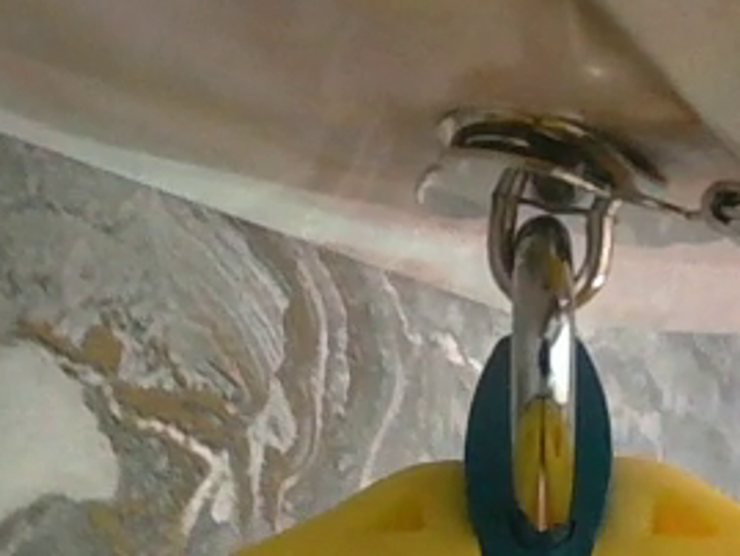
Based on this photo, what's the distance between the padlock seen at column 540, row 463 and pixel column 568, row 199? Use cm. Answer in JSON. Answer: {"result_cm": 2.0}
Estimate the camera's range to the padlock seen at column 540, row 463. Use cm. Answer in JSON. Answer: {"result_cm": 7.9}
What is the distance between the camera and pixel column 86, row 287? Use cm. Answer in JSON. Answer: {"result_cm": 11.4}
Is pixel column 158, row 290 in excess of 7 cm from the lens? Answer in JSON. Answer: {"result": true}
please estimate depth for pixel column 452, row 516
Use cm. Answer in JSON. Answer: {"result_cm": 8.4}
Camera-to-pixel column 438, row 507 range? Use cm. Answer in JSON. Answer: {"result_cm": 8.6}
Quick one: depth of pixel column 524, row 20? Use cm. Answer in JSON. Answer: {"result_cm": 6.5}
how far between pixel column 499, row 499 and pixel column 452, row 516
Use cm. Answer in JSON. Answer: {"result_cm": 0.4}
